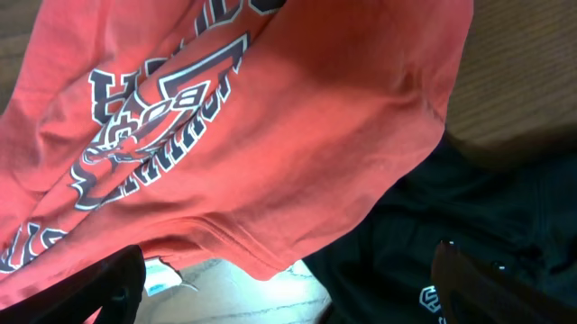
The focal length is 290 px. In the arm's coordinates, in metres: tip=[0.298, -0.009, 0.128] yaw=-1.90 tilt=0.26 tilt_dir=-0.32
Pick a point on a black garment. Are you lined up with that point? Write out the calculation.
Black garment: at (501, 212)
Where the gripper would land: (286, 177)
Error right in the picture ≈ 0.171 m
Error up in the picture ≈ -0.028 m
Picture right, in the arm's axes = (cos(yaw), sin(yaw)) = (cos(-1.90), sin(-1.90)) = (-0.323, -0.946)
Picture up, in the arm's axes = (-sin(yaw), cos(yaw)) = (0.946, -0.323)
Move = error right × picture right + error up × picture up = 0.171 × (-0.323, -0.946) + (-0.028) × (0.946, -0.323) = (-0.082, -0.153) m
Target = tip + move = (0.298, -0.009) + (-0.082, -0.153) = (0.216, -0.162) m
Length of the move = √((-0.082)² + (-0.153)²) = 0.174 m
Lined up (within 0.02 m)? 0.174 ≥ 0.02, so no
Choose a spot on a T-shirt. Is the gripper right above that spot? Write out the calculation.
T-shirt: at (217, 121)
Where the gripper would land: (286, 177)
Error right in the picture ≈ -0.050 m
Error up in the picture ≈ 0.042 m
Picture right, in the arm's axes = (cos(yaw), sin(yaw)) = (cos(-1.90), sin(-1.90)) = (-0.323, -0.946)
Picture up, in the arm's axes = (-sin(yaw), cos(yaw)) = (0.946, -0.323)
Move = error right × picture right + error up × picture up = -0.050 × (-0.323, -0.946) + 0.042 × (0.946, -0.323) = (0.056, 0.034) m
Target = tip + move = (0.298, -0.009) + (0.056, 0.034) = (0.354, 0.025) m
Length of the move = √(0.056² + 0.034²) = 0.066 m
Lined up (within 0.02 m)? 0.066 ≥ 0.02, so no
